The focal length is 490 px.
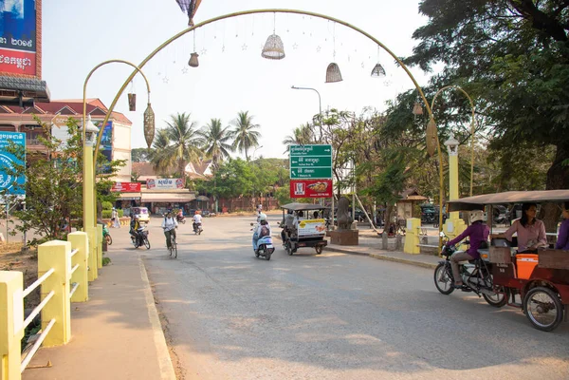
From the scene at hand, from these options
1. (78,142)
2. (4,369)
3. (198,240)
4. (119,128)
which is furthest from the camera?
(119,128)

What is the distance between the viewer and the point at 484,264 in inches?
330

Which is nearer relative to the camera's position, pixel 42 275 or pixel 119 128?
pixel 42 275

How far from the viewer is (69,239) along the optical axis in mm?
7859

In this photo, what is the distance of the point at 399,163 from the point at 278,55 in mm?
10197

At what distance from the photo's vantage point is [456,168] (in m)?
15.8

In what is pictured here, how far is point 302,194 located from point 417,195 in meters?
17.1

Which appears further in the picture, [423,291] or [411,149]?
[411,149]

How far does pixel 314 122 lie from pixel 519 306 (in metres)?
23.2

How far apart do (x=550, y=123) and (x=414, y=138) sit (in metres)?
8.67

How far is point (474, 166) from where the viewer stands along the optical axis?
911 inches

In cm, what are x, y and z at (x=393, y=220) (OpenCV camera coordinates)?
(741, 210, 3319)

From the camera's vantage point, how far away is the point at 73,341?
19.6ft

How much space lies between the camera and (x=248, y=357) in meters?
5.66

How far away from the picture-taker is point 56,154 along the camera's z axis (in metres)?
16.3

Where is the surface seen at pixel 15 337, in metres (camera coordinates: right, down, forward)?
(-2.05, 1.12, 3.71)

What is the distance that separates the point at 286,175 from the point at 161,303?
67.8 metres

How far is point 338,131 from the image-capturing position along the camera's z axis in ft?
89.4

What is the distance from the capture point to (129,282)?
1106 cm

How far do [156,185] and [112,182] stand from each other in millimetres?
50960

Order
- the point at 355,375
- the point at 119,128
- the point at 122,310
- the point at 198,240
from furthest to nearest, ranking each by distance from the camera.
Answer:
the point at 119,128 → the point at 198,240 → the point at 122,310 → the point at 355,375

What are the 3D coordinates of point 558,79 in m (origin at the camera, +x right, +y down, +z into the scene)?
(7.27, -2.94, 12.93)

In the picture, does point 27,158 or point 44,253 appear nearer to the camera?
point 44,253
